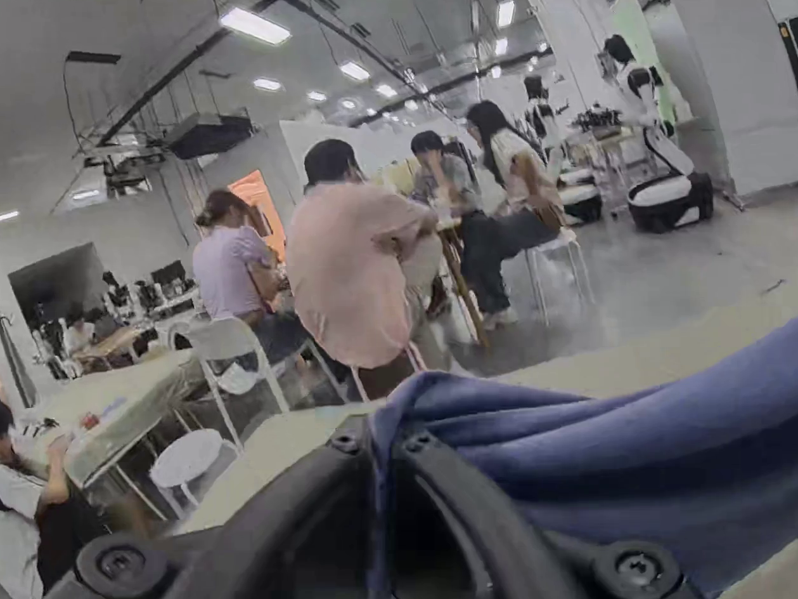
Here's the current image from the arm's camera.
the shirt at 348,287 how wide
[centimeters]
about 42 centimeters
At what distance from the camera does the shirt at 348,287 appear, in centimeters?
about 120 centimeters
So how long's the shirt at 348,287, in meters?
about 0.63 meters
